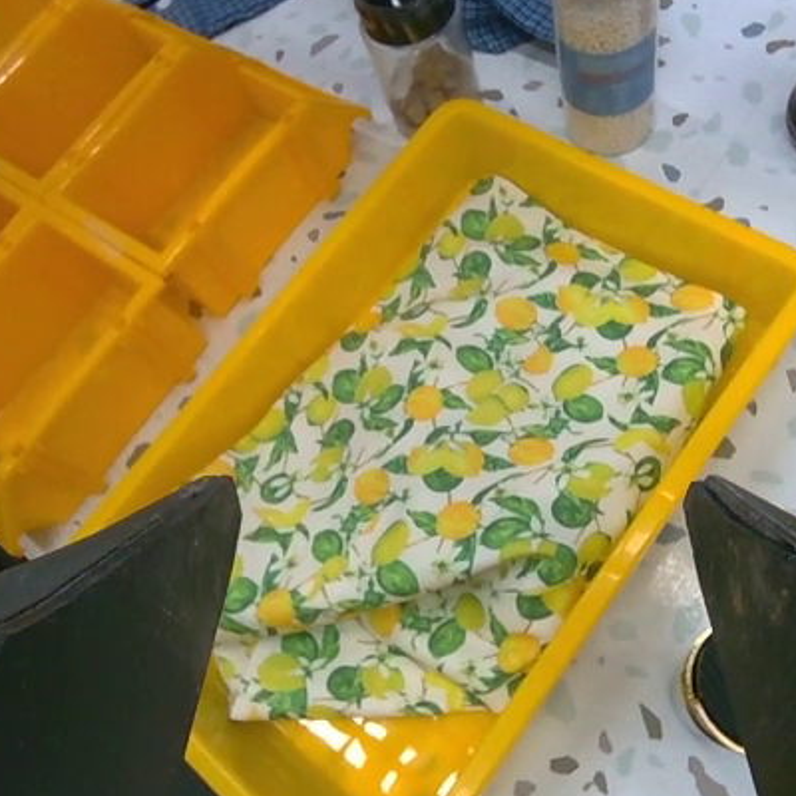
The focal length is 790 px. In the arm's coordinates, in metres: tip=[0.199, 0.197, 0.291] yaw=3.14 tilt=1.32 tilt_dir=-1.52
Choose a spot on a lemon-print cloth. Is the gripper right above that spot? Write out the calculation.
Lemon-print cloth: pixel (452, 470)
Going straight down, the gripper lands at: (569, 643)
Gap right in the picture ~ -0.055 m
Gap up in the picture ~ 0.088 m
Picture right, in the arm's axes = (cos(yaw), sin(yaw)) = (cos(3.14), sin(3.14)) = (-1.000, 0.002)
Picture up, in the arm's axes = (-sin(yaw), cos(yaw)) = (-0.002, -1.000)
Move = gap right * picture right + gap up * picture up = -0.055 * (-1.000, 0.002) + 0.088 * (-0.002, -1.000) = (0.055, -0.088) m
New position = tip + move = (0.199, 0.197) + (0.055, -0.088) = (0.254, 0.109) m
Length of the move = sqrt(0.055**2 + (-0.088)**2) = 0.104 m
Lined up (within 0.02 m)? 0.104 >= 0.02, so no
